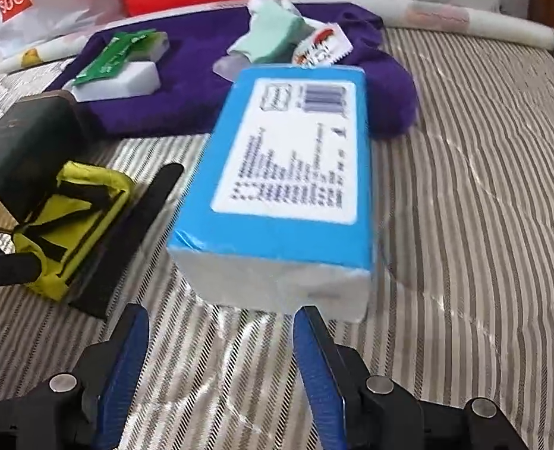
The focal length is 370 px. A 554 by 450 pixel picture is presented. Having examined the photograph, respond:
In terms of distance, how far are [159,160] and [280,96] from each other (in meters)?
0.122

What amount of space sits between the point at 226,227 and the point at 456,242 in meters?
0.145

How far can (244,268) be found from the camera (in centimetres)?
15.5

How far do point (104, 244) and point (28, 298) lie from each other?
0.070m

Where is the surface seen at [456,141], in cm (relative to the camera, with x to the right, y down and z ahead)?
(14.6, -6.5, 26.4)

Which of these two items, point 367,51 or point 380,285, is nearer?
point 380,285

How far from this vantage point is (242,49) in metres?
0.345

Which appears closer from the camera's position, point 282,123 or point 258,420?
point 258,420

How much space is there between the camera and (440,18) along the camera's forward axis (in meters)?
0.366

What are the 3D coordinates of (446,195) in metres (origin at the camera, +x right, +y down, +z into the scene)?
(0.117, -0.019, 0.232)

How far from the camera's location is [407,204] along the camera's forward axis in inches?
9.07

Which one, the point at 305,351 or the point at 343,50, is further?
the point at 343,50

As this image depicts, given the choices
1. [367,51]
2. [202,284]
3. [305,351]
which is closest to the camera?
[305,351]

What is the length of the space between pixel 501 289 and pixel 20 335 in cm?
30.3

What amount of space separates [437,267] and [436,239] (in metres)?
0.020

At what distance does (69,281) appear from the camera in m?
0.204

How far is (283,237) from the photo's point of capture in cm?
15.0

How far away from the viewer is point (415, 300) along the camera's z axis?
0.619ft

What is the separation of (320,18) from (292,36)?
87 millimetres

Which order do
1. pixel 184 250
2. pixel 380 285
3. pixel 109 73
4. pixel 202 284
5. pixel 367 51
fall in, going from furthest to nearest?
pixel 109 73, pixel 367 51, pixel 380 285, pixel 202 284, pixel 184 250

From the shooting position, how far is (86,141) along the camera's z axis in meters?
0.289

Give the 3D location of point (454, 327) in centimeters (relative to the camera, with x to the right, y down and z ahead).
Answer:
(9.8, 5.4, 17.7)

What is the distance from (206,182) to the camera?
0.173 meters
